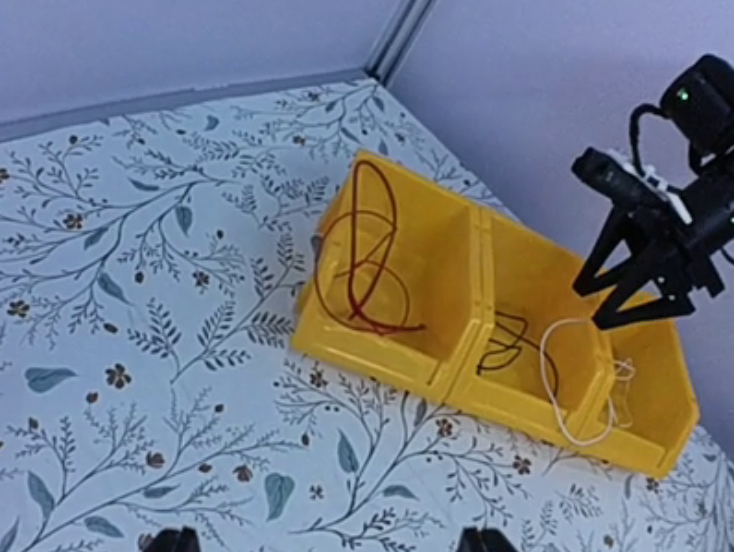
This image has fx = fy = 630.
Guess how far the spot at pixel (144,74) is from the lens. Use cm. 55.5
Tell me the distance from the viewpoint to the spot at pixel (539,366). Use cm. 54.9
Any bin in view? Write 1 for yes and 0 for no. 1
